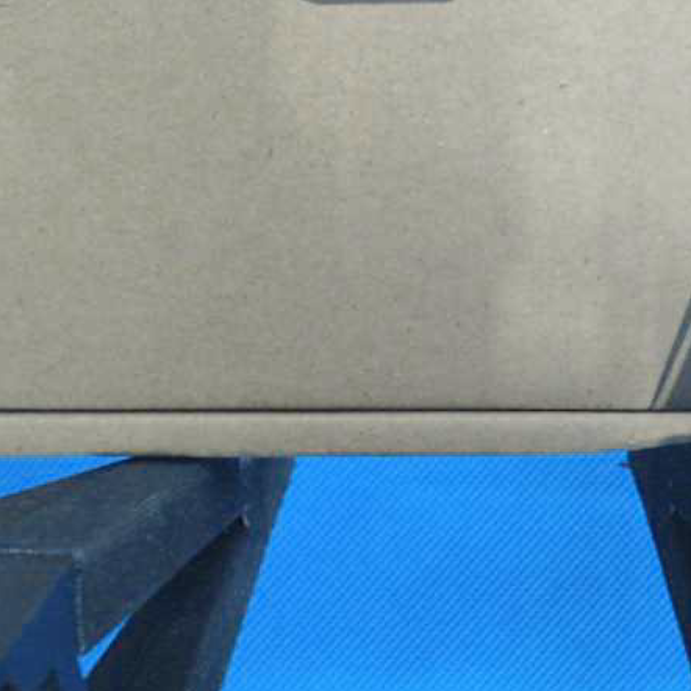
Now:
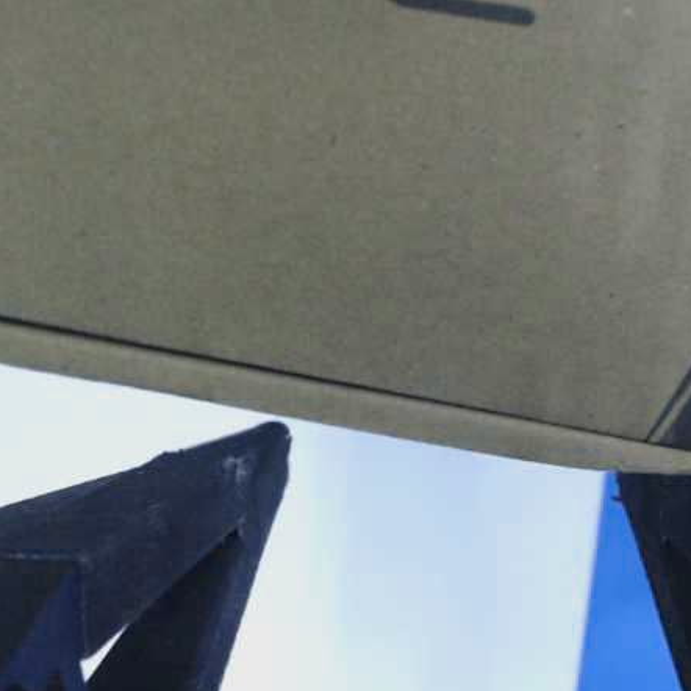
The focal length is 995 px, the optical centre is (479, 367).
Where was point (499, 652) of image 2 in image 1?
out of view
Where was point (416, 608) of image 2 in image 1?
out of view
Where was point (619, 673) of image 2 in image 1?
out of view
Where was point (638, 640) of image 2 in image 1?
out of view
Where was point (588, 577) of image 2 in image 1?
out of view
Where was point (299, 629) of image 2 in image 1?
out of view
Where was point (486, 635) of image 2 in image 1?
out of view
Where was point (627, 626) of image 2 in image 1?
out of view
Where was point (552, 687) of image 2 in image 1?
out of view
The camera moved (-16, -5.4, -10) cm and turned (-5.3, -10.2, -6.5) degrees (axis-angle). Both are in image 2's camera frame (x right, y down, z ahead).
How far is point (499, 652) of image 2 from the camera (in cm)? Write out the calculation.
In image 1: out of view, so can't triangulate
Estimated depth ≈ 31.0 cm
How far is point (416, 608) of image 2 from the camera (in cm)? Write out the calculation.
In image 1: out of view, so can't triangulate
Estimated depth ≈ 30.8 cm
